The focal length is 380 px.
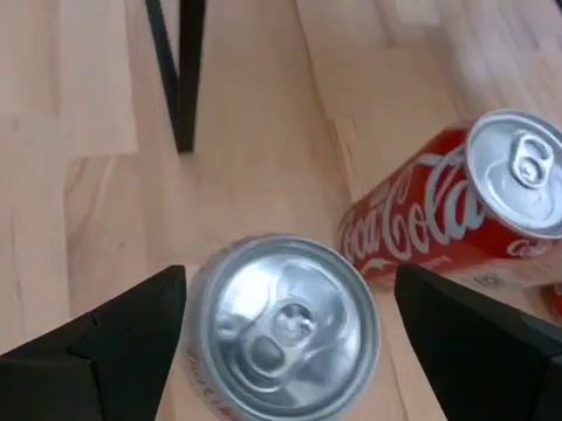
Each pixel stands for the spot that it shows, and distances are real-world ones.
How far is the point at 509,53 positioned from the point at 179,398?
39.5 centimetres

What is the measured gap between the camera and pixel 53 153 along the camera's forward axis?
229mm

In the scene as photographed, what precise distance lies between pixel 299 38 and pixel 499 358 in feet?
0.962

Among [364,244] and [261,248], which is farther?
[364,244]

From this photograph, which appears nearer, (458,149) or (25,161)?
(458,149)

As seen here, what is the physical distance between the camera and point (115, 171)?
23.6cm

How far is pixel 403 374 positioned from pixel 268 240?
17.4 centimetres

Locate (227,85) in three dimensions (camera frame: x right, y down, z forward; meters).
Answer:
(-0.040, -0.092, 0.277)

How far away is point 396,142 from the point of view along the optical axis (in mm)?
297

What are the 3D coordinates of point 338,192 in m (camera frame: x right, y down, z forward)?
(0.040, -0.013, 0.270)

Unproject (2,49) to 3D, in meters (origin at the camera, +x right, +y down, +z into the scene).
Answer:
(-0.188, -0.109, 0.243)

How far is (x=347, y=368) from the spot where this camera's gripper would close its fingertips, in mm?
31

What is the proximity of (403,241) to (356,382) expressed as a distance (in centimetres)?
8.8

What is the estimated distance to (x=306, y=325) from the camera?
4.28 inches

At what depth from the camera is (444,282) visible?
93 millimetres

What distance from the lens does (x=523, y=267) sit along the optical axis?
21.9 cm

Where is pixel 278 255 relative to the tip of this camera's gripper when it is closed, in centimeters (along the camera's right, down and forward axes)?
(-0.5, -0.6, 0.3)

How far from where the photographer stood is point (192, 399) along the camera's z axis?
0.668 feet

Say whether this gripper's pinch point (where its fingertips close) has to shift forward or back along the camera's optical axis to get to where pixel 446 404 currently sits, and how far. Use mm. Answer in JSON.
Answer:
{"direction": "back", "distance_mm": 24}

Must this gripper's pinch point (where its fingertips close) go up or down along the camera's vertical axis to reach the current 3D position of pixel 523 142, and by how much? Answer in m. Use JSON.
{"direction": "up", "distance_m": 0.046}

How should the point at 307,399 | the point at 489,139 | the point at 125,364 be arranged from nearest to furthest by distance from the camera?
the point at 125,364 < the point at 307,399 < the point at 489,139

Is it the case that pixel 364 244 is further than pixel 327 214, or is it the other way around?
pixel 327 214

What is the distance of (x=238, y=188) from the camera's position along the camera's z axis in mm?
252

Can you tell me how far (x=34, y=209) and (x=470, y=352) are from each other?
0.761 ft

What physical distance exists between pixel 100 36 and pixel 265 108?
0.426 ft

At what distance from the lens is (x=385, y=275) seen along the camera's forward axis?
0.215m

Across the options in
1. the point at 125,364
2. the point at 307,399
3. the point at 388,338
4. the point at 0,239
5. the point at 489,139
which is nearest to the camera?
the point at 125,364
